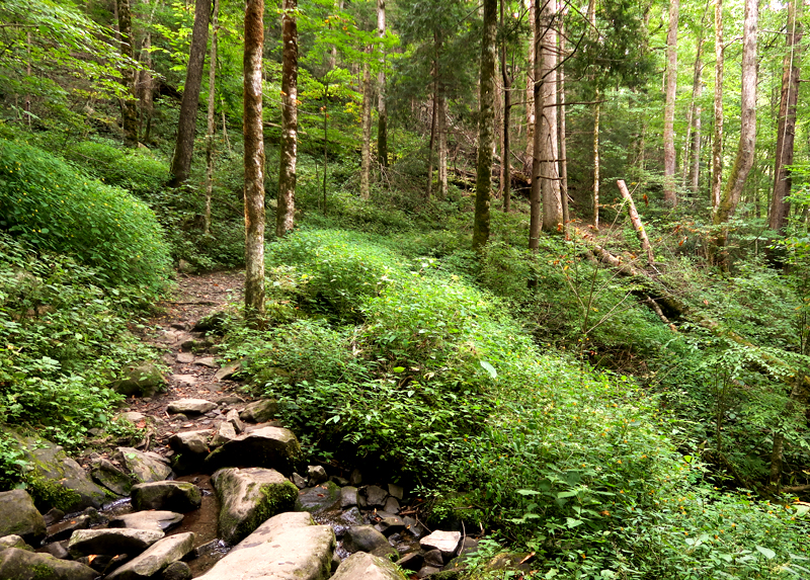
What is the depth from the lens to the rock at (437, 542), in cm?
362.5
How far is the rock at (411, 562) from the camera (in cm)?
349.6
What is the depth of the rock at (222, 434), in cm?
471.9
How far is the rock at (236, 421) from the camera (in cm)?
507.4
